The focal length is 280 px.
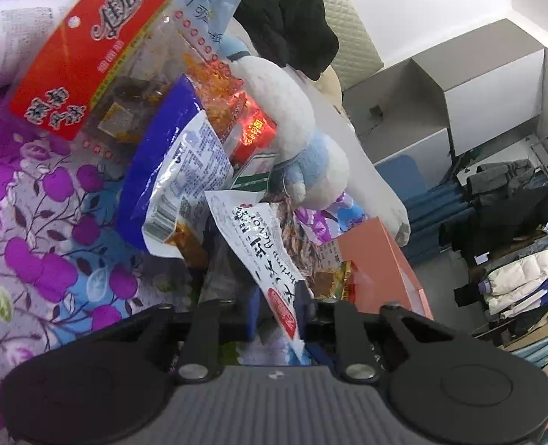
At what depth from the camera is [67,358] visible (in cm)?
5.3

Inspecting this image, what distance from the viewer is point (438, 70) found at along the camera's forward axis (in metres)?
1.53

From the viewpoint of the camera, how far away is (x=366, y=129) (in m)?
2.16

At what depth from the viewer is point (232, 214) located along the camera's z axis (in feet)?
0.62

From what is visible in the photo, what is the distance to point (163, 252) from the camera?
14.4 centimetres

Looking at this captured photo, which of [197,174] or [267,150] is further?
[267,150]

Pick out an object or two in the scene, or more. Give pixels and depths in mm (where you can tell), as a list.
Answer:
- red-labelled packet (84,58): 100 mm
- flowered bedspread (31,248)
- blue packet (167,173): 145 mm
- white shrimp-flavour packet (263,256): 207 mm

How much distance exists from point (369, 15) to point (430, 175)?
143.4 centimetres

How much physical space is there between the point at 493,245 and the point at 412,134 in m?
1.01

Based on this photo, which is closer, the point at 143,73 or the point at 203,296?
the point at 143,73

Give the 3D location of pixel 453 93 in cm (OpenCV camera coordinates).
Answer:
(118.5, -85.2, 146.7)

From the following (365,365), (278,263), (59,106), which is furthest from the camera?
(278,263)

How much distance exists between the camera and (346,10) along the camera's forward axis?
1.39 metres

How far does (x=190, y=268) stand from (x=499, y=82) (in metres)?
2.25

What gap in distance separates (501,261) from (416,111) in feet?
4.32

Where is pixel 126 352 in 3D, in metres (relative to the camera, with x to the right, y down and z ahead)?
(-0.038, 0.034, 0.061)

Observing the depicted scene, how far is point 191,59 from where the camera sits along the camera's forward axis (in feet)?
0.54

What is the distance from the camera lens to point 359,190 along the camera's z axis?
2.284 feet
